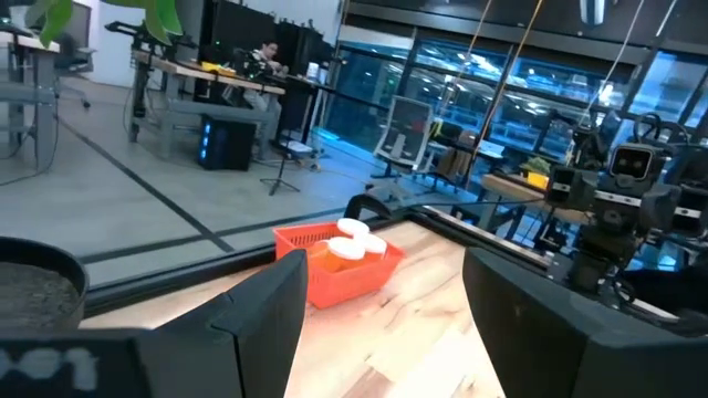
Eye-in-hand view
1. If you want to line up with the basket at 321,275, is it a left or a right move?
left
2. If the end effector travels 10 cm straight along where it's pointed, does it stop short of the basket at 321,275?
yes
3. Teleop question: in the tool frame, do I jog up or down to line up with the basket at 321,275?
down
